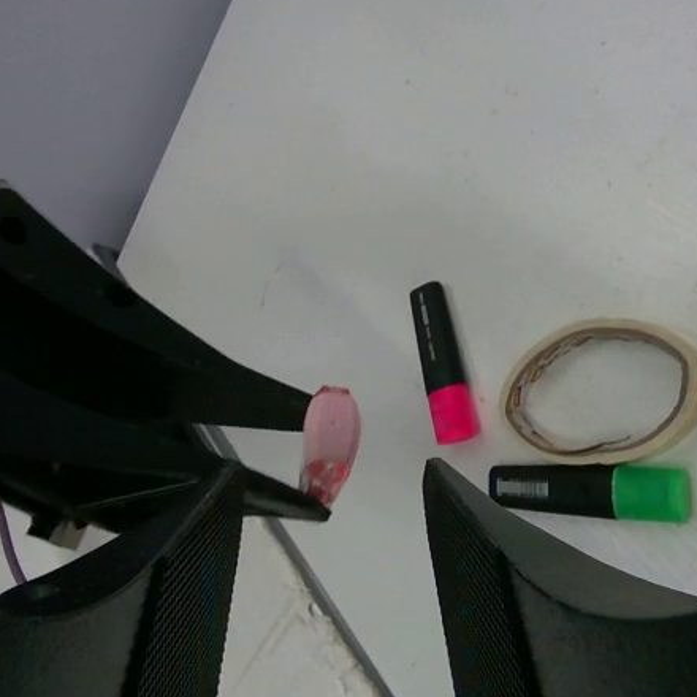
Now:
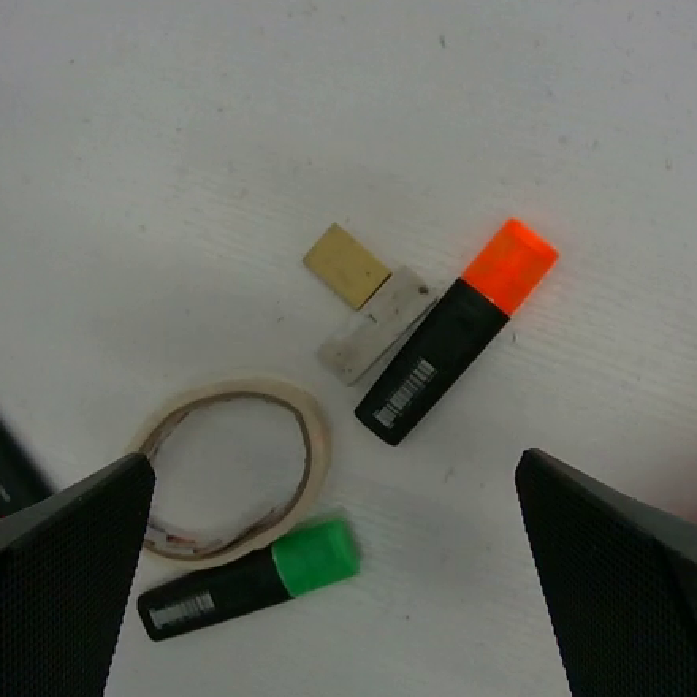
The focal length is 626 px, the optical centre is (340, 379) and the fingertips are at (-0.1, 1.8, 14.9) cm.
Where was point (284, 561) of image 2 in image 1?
[620, 485]
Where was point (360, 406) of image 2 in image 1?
out of view
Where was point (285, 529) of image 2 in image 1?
[632, 457]
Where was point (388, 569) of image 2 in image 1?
out of view
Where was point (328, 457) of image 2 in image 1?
out of view
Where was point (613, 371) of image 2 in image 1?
out of view
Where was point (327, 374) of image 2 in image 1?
out of view
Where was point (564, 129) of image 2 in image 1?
out of view
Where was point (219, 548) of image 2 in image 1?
[570, 451]
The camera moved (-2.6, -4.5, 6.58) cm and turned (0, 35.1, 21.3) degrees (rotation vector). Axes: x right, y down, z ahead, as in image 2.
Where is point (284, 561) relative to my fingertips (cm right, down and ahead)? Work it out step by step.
In image 1: (620, 485)
Lens distortion: small
With the camera's turn undone = (620, 485) rotated by (0, -35.1, -21.3) degrees = (244, 445)
Disparity in y = 445 - 561 = -116 px
Pixels from centre = 445 - 379 = 66 px
Depth = (focal length * move down - pixels from centre * move ahead) / disparity = (626 * (-4.5) - 66 * 6.58) / (-116) = (-2817 - 434.28) / (-116) = -3251.28 / (-116) = 28.0 cm
Right of the camera = (x - centre x) * depth / focal length = (284 - 340) * 28.0 / 626 = -2.5 cm
Down from the camera = (y - centre y) * depth / focal length = (561 - 379) * 28.0 / 626 = 8.1 cm
Offset = (right, down, depth) - fingertips = (-2.5, 8.1, 28.0) - (-0.1, 1.8, 14.9) = (-2.4, 6.3, 13.1) cm
Between the fingers? no
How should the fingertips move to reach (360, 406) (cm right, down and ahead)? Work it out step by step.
In image 1: out of view, so can't triangulate
Estimated depth ~ 27.0 cm
Right of the camera = (x - centre x) * depth / focal length = (360 - 340) * 27.0 / 626 = 0.9 cm
Down from the camera = (y - centre y) * depth / focal length = (406 - 379) * 27.0 / 626 = 1.2 cm
Offset = (right, down, depth) - fingertips = (0.9, 1.2, 27.0) - (-0.1, 1.8, 14.9) = (1.0, -0.6, 12.1) cm
Between the fingers? no
